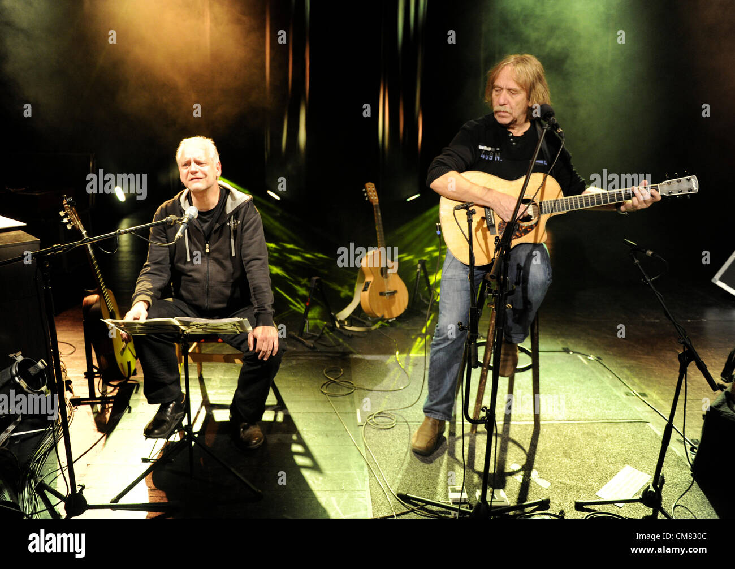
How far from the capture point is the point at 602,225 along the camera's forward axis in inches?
275

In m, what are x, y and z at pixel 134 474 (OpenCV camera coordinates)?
(-1.17, 0.95, 2.86)

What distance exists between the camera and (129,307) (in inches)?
212

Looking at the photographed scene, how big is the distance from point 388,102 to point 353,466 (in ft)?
12.2

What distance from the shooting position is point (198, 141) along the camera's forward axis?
3240 millimetres

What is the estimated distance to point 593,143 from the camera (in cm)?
659

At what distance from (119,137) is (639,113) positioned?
20.0 ft

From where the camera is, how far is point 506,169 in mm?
3074

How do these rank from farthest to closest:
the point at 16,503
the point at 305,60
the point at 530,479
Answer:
the point at 305,60 → the point at 530,479 → the point at 16,503

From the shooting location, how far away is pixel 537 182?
300 centimetres

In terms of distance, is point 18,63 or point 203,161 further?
point 18,63

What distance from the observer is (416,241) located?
604 centimetres

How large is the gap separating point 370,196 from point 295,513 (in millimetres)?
3250

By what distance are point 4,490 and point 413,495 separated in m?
1.75

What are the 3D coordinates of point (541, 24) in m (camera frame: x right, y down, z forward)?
(1.82, -2.73, 5.96)

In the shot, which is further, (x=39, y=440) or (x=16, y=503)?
(x=39, y=440)

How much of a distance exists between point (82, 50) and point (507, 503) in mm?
6477

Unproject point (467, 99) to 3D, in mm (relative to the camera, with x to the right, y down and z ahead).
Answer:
(1039, -1929, 5926)

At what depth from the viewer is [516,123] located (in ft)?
10.1

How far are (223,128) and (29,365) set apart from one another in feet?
14.1

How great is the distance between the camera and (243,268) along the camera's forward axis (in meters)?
3.35

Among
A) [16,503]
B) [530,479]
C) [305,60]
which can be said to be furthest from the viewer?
[305,60]

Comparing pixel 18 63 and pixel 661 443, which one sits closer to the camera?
pixel 661 443
